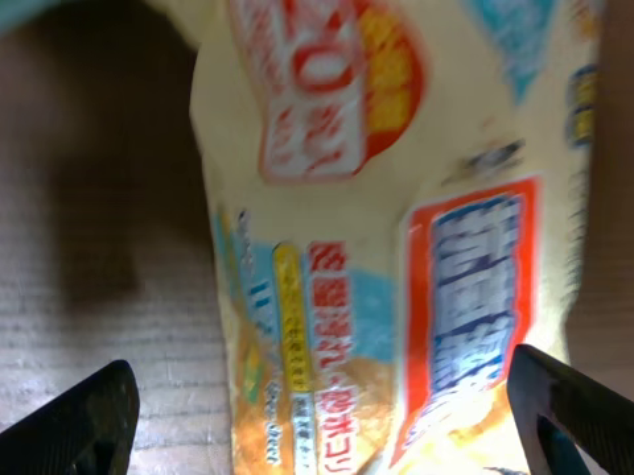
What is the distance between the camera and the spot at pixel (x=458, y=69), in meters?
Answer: In camera coordinates, the spot at pixel (x=458, y=69) has a depth of 0.085 m.
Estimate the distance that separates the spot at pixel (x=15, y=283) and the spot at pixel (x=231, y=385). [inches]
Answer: distance from the spot at pixel (x=15, y=283) to the spot at pixel (x=231, y=385) is roughly 2.7 in
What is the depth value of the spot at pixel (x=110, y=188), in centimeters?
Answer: The spot at pixel (x=110, y=188) sits 11.5 cm from the camera.
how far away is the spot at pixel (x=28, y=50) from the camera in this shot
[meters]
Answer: Relative to the camera, the spot at pixel (x=28, y=50) sits at a depth of 0.105 m.
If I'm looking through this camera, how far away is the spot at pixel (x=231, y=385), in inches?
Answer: The spot at pixel (x=231, y=385) lies at roughly 5.3 in from the camera.
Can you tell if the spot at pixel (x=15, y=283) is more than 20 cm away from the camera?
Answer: No
